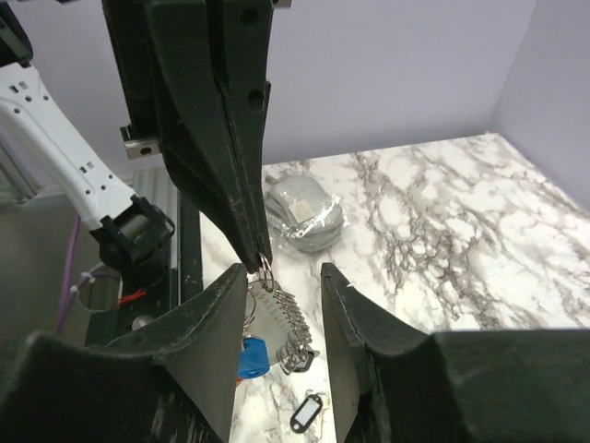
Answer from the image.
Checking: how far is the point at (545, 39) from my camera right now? 27.8 in
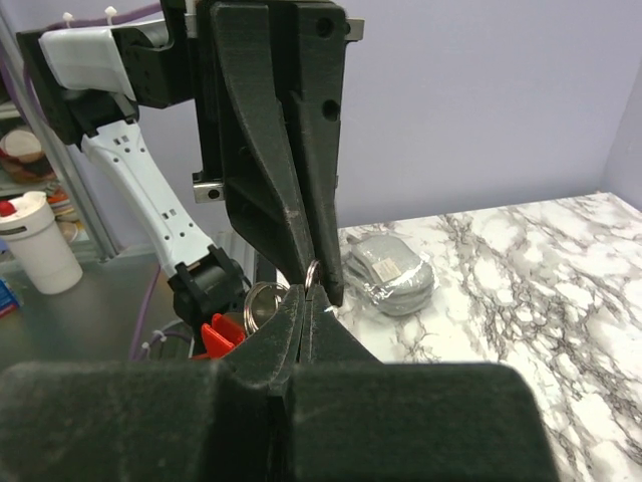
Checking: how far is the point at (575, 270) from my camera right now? 25.0 in
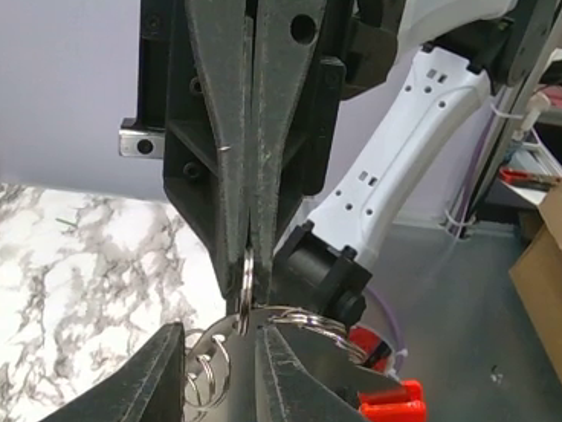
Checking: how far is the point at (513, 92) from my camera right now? 30.2 in
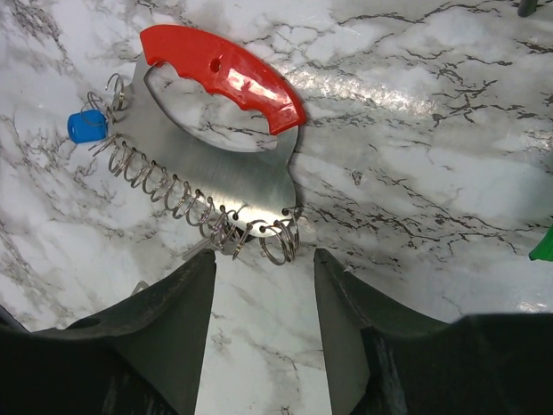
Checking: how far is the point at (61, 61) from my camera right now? 10.4 in
